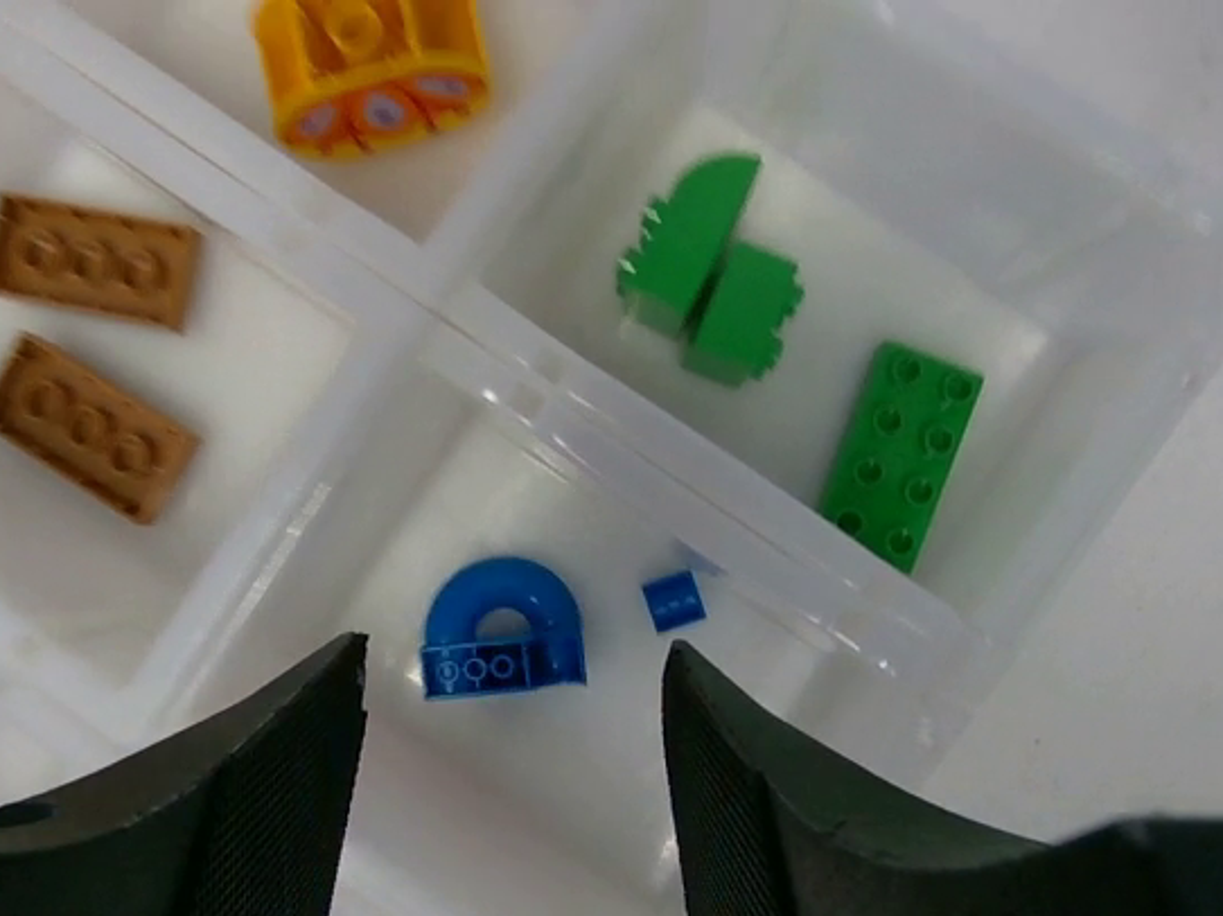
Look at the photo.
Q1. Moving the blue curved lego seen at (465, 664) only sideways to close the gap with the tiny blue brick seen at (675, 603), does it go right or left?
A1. Right.

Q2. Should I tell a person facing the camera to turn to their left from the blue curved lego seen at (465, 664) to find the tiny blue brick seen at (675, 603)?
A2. Yes.

